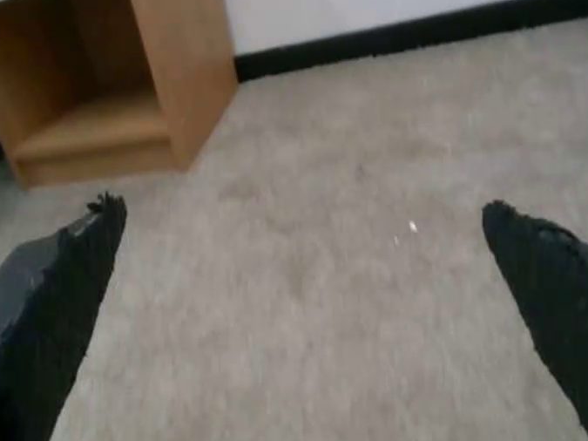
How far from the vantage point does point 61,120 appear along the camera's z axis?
89.4cm

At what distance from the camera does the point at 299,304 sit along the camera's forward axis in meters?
0.467

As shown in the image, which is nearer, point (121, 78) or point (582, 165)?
point (582, 165)

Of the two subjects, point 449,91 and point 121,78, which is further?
point 121,78

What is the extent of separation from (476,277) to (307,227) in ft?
0.681

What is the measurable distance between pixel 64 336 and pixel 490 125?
0.649 m

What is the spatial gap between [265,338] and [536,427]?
0.793 feet

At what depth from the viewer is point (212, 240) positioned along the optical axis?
0.583m

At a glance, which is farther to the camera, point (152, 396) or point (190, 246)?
point (190, 246)

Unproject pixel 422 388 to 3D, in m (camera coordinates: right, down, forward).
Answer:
(0.109, 0.108, 0.371)

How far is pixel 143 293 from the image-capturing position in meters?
0.538

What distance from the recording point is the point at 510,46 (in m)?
0.805

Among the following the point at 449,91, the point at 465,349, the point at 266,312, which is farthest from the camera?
the point at 449,91

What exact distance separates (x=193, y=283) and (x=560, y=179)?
1.484ft

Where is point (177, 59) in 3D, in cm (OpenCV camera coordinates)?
(-21.1, -21.7, 74.5)

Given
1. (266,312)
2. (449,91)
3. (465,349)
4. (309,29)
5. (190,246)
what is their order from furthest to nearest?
(309,29) → (449,91) → (190,246) → (266,312) → (465,349)

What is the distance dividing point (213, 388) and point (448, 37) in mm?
728

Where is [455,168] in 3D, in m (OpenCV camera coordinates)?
(0.214, -0.052, 0.580)

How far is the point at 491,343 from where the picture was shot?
387 mm

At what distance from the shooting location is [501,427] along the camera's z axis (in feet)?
1.103

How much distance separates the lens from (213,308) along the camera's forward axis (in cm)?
49.1

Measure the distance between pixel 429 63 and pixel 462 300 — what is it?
0.506 metres

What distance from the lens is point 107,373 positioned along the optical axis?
45.4 cm
